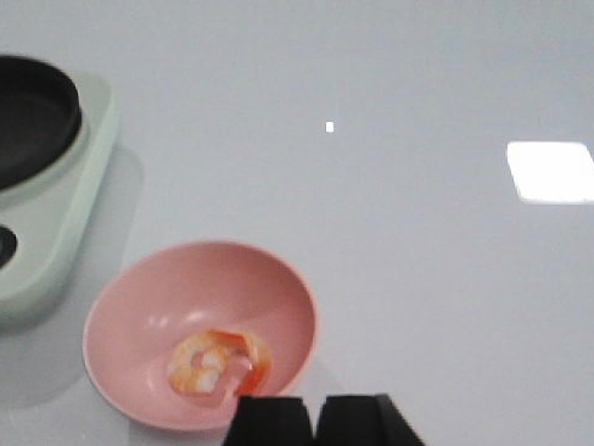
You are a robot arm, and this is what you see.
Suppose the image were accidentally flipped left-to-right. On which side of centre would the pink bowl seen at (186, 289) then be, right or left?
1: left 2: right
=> 2: right
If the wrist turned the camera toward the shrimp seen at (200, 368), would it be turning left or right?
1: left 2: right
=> 1: left
